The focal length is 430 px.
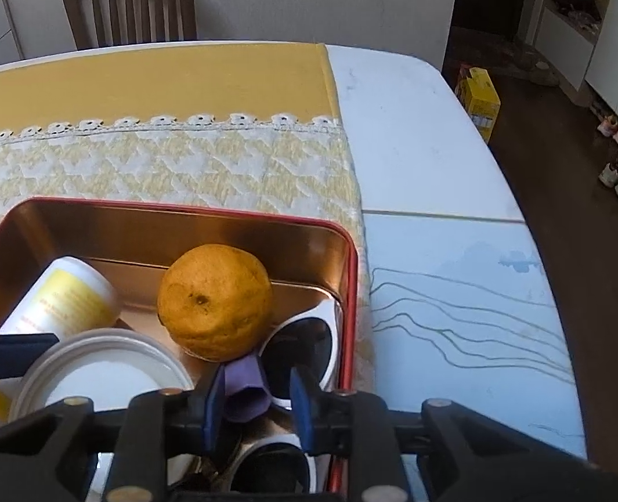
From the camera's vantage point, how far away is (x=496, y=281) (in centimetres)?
26.1

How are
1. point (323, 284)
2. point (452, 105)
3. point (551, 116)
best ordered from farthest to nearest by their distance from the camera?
1. point (551, 116)
2. point (452, 105)
3. point (323, 284)

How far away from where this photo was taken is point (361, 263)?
26.1cm

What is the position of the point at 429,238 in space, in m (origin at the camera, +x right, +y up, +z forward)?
(0.081, 0.009, 0.281)

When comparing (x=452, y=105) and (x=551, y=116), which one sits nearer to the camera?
(x=452, y=105)

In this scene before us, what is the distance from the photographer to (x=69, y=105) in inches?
14.63

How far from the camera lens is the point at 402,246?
0.275 meters

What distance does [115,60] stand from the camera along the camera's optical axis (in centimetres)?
43.4

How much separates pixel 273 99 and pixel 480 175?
0.192 metres

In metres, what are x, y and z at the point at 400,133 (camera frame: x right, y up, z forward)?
(0.079, 0.101, 0.357)

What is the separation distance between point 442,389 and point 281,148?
211mm

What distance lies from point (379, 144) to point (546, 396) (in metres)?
0.226

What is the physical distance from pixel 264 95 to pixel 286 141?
7.8 cm

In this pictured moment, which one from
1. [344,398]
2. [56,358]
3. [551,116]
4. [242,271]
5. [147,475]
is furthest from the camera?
[551,116]

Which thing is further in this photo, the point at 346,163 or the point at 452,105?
the point at 452,105

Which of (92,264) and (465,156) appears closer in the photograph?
(92,264)

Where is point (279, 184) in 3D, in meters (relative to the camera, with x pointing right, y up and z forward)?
(-0.020, 0.047, 0.301)

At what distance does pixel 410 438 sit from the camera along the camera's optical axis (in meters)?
0.086

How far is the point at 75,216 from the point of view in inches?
7.97

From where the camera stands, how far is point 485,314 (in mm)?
245

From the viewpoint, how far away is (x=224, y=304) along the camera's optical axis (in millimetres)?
173

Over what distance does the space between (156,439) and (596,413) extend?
1.264 m

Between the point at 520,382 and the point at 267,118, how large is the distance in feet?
0.918
